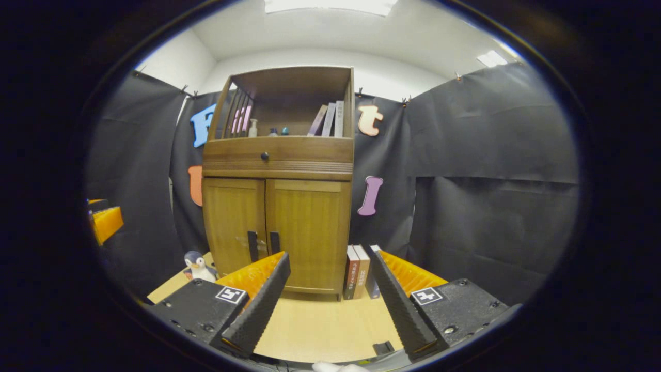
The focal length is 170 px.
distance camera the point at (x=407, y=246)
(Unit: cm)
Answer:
121.8 cm
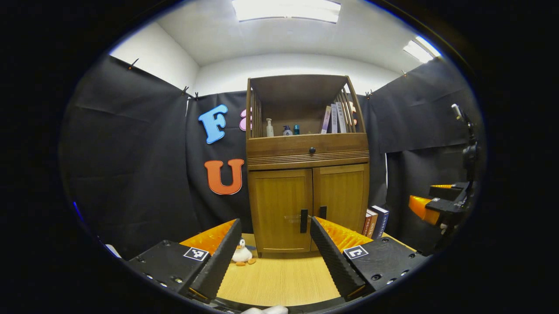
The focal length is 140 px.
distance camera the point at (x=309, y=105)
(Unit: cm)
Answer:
89.6 cm
